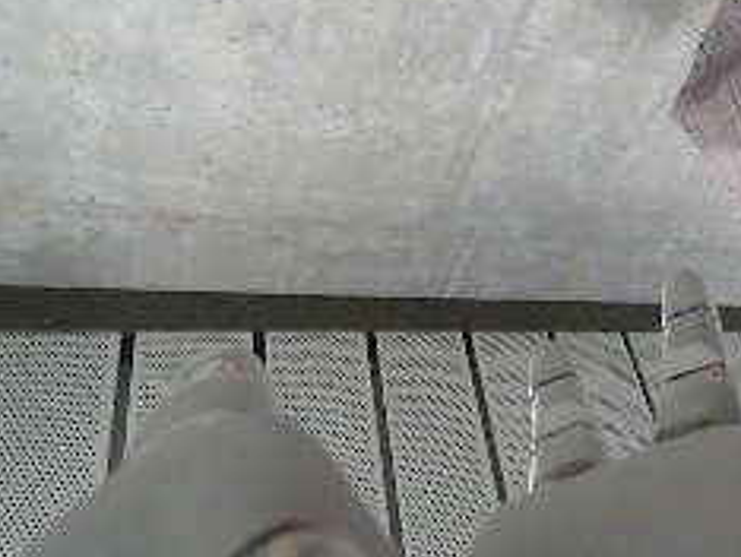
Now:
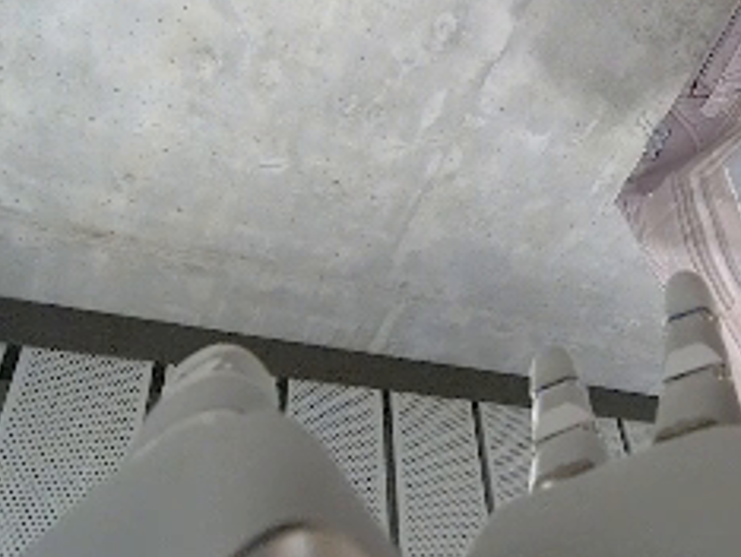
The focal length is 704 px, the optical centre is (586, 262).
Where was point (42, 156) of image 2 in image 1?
[127, 151]
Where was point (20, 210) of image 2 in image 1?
[114, 205]
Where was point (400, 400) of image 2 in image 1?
[480, 339]
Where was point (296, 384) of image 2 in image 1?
[382, 336]
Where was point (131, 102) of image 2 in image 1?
[199, 87]
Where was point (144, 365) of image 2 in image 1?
[244, 336]
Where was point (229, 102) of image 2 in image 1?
[289, 73]
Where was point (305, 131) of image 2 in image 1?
[363, 90]
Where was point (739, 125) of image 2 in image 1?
out of view
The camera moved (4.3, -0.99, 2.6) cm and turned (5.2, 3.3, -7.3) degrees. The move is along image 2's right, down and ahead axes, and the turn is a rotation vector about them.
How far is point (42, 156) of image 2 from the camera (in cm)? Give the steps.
Match in image 1: (127, 151)
Lens distortion: small, but non-square pixels can throw off triangulation
Estimated depth ≈ 96.6 cm
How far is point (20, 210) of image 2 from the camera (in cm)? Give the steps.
Match in image 1: (114, 205)
Lens distortion: small
Corrected for the turn = (114, 205) rotated by (-5.2, -3.3, 7.3) degrees = (64, 204)
Parallax in x = 64 − 20 = 44 px
Pixels from centre = 64 − 586 = -522 px
Depth = (focal length × move right − pixels from centre × move ahead) ÷ parallax = (704 × 4.3 − (-522) × 2.6) ÷ 44 = (3027.2 − (-1357.2)) ÷ 44 = 4384.4 ÷ 44 = 99.6 cm
